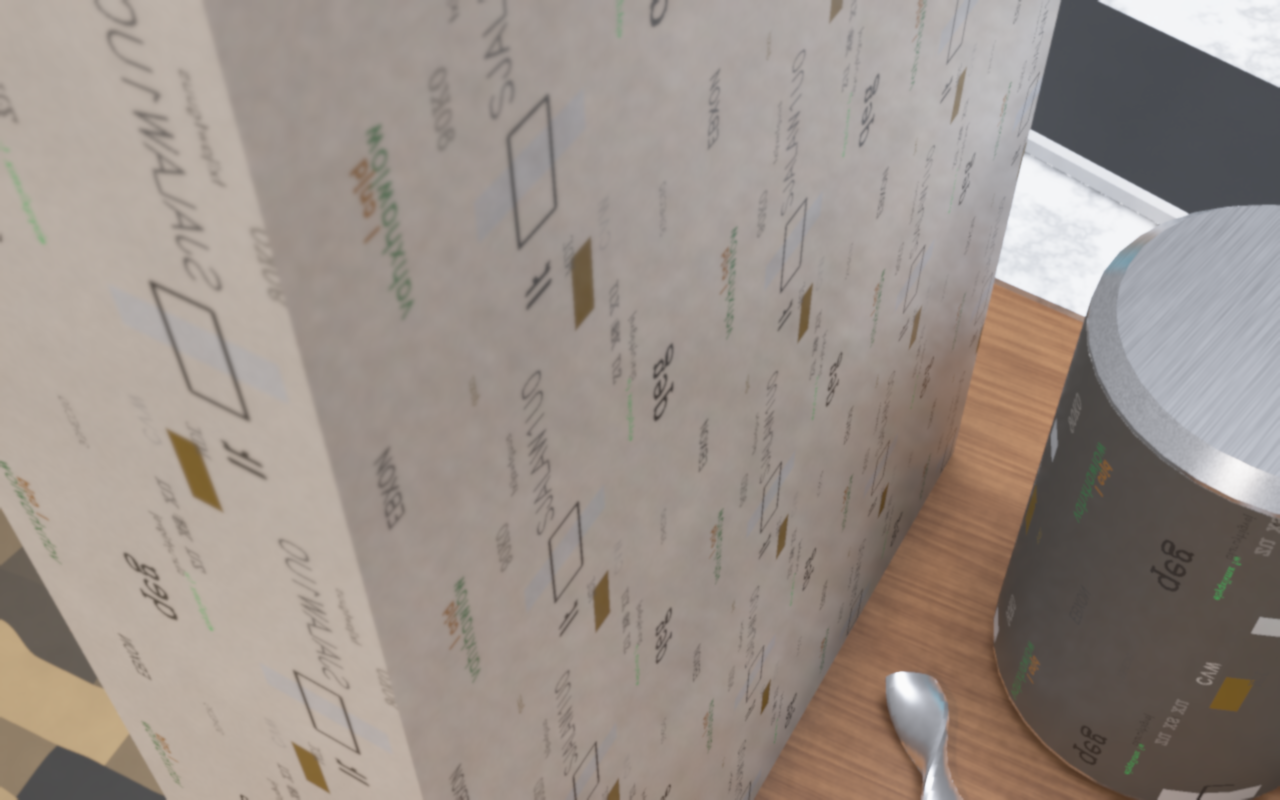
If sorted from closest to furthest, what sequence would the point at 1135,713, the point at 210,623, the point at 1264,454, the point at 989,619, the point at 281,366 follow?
the point at 281,366, the point at 210,623, the point at 1264,454, the point at 1135,713, the point at 989,619

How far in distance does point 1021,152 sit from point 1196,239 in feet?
0.141

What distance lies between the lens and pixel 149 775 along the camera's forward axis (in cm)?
107.8

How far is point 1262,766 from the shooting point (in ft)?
1.007

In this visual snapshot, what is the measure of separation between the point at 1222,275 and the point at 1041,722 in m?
0.107

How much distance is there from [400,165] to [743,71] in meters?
0.059

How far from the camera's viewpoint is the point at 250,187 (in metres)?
0.091

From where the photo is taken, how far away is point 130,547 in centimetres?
14.8

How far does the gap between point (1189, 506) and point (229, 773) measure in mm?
158

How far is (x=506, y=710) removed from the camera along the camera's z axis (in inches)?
6.54

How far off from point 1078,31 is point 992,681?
0.758 feet

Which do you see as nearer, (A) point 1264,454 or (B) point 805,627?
(A) point 1264,454

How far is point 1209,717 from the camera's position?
29.1 cm

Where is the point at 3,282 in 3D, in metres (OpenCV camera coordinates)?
(-0.050, -0.009, 0.120)

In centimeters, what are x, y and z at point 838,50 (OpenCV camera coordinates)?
(2.3, -4.1, 17.8)

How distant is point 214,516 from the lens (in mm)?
131

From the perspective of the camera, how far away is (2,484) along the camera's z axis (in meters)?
0.156

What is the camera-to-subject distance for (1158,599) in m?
0.273

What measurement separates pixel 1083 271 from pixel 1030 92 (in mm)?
143

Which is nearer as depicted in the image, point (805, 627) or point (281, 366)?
point (281, 366)

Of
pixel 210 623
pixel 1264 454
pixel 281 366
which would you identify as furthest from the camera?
pixel 1264 454

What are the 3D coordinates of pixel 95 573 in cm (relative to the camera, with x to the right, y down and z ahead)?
(-5.7, 1.8, 16.0)

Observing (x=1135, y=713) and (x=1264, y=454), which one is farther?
(x=1135, y=713)
